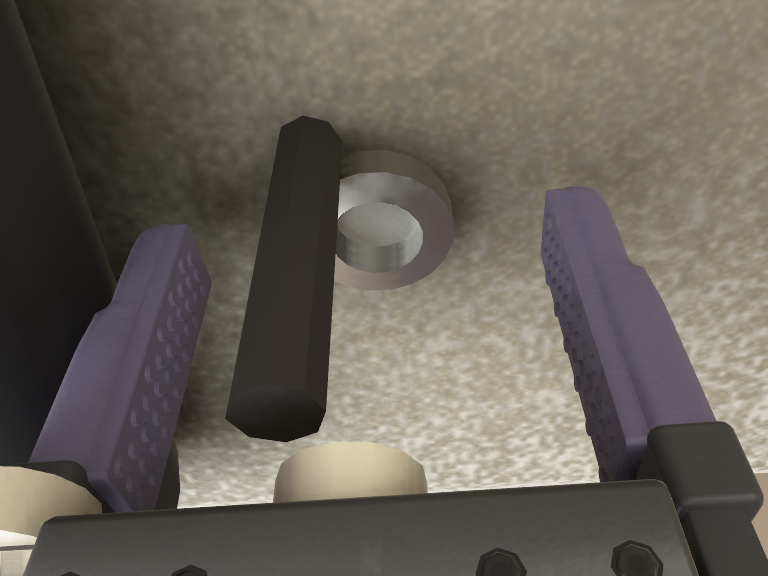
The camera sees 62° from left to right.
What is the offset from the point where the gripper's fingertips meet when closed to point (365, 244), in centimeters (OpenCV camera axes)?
(-0.1, 0.0, 2.4)

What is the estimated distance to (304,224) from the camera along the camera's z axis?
10.7 cm

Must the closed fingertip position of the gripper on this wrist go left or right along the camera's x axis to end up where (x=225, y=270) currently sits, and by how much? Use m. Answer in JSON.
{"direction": "left", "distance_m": 0.037}

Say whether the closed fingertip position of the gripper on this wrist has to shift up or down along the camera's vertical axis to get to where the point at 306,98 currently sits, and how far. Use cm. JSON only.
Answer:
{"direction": "up", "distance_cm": 2.8}

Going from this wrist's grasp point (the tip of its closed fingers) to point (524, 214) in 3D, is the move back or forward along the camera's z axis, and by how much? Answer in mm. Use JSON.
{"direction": "forward", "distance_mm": 19}

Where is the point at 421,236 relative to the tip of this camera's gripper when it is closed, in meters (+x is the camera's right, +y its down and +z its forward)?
(0.011, -0.001, 0.014)

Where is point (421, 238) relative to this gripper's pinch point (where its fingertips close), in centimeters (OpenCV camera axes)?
(1.1, -0.1, 1.4)

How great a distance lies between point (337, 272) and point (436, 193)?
1.21 inches

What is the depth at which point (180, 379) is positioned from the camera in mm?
116

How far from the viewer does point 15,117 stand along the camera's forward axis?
0.096 metres

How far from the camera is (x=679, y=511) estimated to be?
2.99 inches

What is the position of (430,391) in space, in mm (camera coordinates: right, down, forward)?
(14, 32, 198)

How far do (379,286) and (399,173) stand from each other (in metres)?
0.032

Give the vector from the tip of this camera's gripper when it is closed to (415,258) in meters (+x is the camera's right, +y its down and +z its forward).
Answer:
(0.010, 0.003, 0.015)

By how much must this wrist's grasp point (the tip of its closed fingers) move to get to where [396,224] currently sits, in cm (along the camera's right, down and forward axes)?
(0.6, -0.5, 2.0)

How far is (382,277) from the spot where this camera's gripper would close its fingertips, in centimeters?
2.1

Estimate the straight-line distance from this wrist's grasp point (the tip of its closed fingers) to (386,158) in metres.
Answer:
0.017

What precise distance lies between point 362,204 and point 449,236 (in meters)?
0.021

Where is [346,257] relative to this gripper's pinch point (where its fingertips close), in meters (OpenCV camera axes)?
(-0.006, 0.003, 0.018)

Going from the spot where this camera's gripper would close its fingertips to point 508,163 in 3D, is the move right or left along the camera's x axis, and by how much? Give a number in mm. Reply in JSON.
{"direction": "right", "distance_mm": 30}
